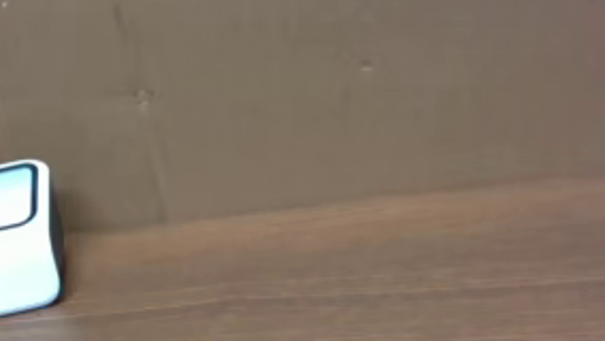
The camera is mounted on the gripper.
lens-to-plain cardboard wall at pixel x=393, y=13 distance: 22.6 inches
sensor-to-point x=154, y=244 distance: 23.8 inches
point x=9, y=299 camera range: 19.8 inches
